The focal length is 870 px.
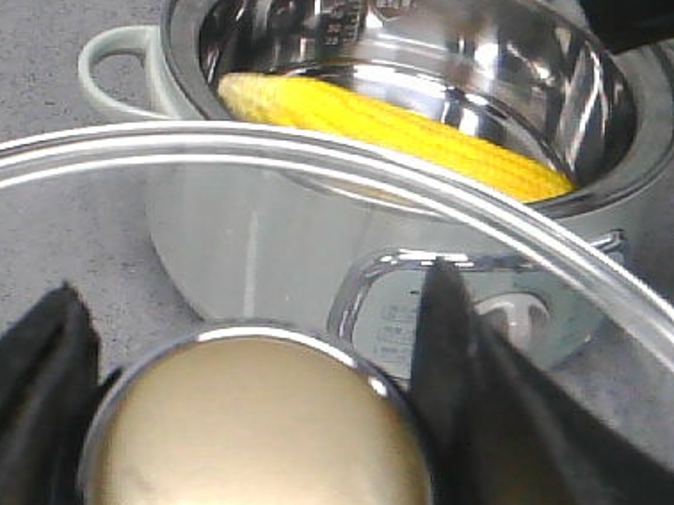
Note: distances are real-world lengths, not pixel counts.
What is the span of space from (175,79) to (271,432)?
26.8 cm

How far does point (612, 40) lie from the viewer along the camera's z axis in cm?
31.8

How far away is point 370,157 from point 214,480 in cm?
12.5

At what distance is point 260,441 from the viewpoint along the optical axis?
0.10 metres

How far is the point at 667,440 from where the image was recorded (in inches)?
16.79

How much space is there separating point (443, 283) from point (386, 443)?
0.03 m

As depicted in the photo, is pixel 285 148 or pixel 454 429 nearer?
pixel 454 429

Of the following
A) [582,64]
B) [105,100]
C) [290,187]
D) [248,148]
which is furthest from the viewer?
[582,64]

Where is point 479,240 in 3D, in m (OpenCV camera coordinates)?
(0.048, -0.004, 0.302)

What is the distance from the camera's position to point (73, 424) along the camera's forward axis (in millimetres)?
102

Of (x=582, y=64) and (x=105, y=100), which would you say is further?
(x=582, y=64)

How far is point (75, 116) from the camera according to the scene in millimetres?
524

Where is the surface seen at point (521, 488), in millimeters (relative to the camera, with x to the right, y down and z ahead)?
(18, 23, 89)

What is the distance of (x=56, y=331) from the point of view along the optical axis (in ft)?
0.34

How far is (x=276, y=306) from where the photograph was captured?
36.1cm

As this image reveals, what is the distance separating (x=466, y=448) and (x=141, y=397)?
1.47 inches

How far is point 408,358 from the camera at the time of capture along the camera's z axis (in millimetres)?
348

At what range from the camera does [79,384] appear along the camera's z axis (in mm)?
106

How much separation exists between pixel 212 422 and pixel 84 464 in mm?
14

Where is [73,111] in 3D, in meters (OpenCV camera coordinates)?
(-0.164, -0.087, 0.528)

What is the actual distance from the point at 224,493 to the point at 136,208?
1.314ft

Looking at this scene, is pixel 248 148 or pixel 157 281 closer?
pixel 248 148

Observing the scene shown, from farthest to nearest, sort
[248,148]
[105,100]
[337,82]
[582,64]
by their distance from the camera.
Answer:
[337,82], [582,64], [105,100], [248,148]
